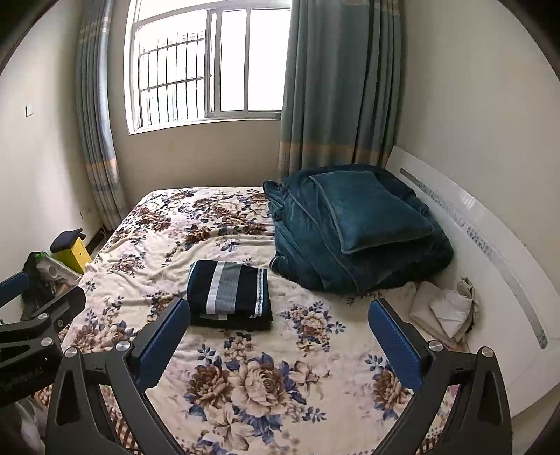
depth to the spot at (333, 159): 1.62 m
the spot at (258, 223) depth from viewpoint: 1.21 m
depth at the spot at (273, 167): 1.73 m
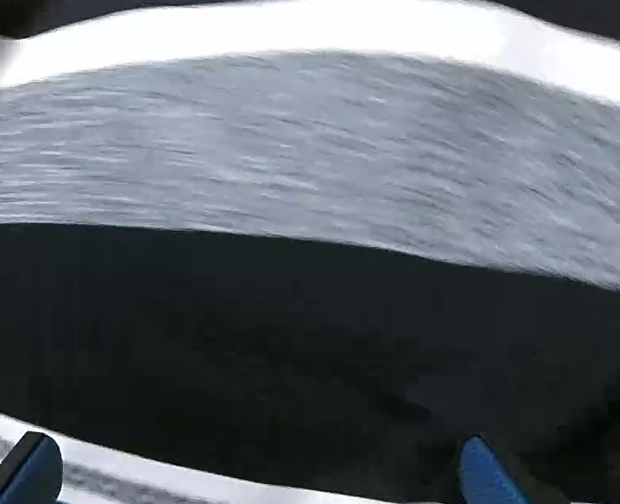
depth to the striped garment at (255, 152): 0.18 m
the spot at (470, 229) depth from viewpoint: 0.16 m
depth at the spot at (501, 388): 0.14 m
